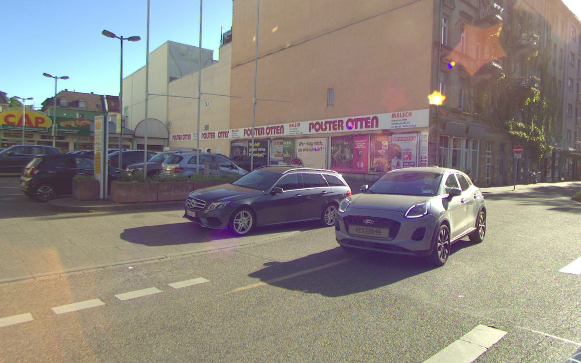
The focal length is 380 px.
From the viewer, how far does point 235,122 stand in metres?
41.1

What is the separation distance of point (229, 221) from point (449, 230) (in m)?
4.41

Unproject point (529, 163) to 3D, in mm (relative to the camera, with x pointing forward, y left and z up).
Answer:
(35792, -21619, 1581)

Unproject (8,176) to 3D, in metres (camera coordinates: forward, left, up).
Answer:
(18.88, 14.37, 0.25)

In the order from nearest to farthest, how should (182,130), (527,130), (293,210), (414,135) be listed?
(293,210) → (414,135) → (527,130) → (182,130)

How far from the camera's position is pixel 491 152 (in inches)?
1171

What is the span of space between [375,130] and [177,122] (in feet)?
123

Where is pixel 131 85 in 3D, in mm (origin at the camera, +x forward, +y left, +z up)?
(74040, 31482, 18345)

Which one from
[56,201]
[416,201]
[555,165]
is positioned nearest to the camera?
[416,201]

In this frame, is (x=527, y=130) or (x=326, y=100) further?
(x=527, y=130)

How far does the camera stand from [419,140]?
23040 millimetres

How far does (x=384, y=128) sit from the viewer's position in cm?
2143

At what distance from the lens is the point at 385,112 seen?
82.3 ft

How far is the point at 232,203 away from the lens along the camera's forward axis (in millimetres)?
8269

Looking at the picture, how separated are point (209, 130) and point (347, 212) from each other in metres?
41.9

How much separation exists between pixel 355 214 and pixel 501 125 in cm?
2840

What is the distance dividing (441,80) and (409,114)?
2620 mm

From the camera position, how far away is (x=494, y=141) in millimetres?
30064

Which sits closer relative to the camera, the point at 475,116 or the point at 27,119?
the point at 475,116

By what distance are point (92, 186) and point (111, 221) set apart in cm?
269

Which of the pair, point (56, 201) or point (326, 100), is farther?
point (326, 100)

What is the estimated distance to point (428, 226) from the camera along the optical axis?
19.2 ft

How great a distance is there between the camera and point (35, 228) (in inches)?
305
